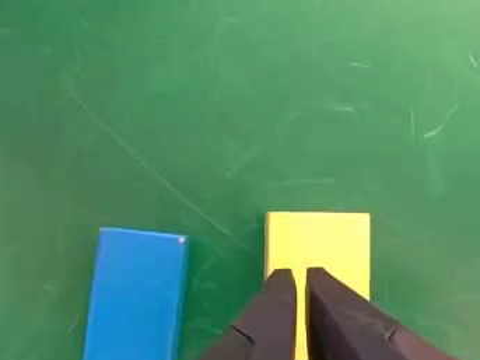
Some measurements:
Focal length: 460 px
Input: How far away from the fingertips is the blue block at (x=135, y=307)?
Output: Around 50 millimeters.
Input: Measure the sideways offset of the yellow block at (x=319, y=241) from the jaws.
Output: Right by 5 millimeters.
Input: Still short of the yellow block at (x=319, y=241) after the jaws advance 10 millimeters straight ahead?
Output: Yes.
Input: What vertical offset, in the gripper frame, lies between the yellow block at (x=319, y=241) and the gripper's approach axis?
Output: Up by 3 millimeters.
